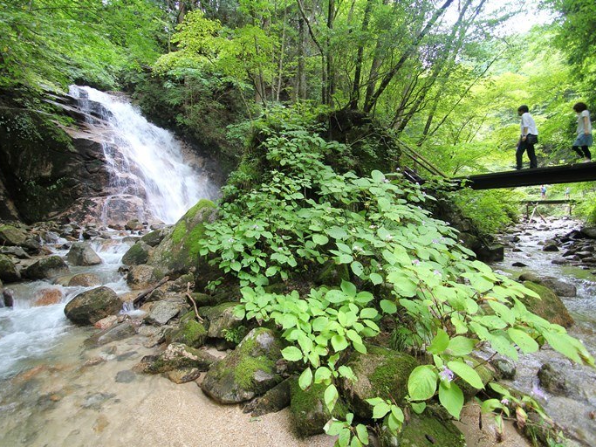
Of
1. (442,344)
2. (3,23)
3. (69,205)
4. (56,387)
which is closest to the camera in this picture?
(442,344)

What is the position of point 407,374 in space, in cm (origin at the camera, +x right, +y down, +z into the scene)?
(80, 112, 210)

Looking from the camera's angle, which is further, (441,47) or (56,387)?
(441,47)

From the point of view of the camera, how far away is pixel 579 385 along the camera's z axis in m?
2.94

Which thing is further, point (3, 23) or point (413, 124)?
point (413, 124)

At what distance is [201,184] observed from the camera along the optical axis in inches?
592

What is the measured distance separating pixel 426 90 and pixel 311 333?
6366mm

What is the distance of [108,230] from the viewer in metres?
9.87

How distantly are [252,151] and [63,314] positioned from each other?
4.12 meters

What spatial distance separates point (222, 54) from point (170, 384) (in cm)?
655

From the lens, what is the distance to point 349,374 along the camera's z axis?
187 centimetres

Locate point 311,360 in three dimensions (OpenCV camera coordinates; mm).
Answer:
(82, 916, 1867)

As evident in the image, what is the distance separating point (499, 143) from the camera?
376 inches

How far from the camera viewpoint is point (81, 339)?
11.8 ft

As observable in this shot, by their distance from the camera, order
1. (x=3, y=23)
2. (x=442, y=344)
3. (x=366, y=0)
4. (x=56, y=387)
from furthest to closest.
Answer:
(x=366, y=0), (x=3, y=23), (x=56, y=387), (x=442, y=344)

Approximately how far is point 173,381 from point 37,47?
682 centimetres

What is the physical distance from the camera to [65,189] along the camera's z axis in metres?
10.6

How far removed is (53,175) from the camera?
1056cm

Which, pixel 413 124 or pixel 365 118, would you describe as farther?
pixel 413 124

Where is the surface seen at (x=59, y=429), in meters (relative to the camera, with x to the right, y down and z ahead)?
(-1.89, 1.64, 2.11)

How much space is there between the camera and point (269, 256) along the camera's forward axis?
351 centimetres

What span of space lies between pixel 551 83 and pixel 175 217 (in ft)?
44.5

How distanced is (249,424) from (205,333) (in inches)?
52.1
